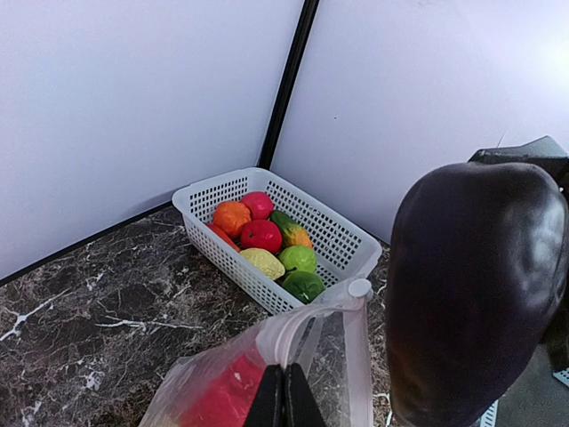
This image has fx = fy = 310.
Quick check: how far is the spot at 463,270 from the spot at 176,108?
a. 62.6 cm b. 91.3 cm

a

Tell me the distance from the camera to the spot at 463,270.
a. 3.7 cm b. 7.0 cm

b

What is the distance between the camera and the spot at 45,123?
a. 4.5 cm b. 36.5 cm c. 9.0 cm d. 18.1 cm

b

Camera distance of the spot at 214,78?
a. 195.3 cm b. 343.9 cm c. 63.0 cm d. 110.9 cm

c

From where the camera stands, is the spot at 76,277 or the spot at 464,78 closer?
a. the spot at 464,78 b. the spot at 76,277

b

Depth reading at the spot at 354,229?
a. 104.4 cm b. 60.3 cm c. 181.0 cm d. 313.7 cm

b

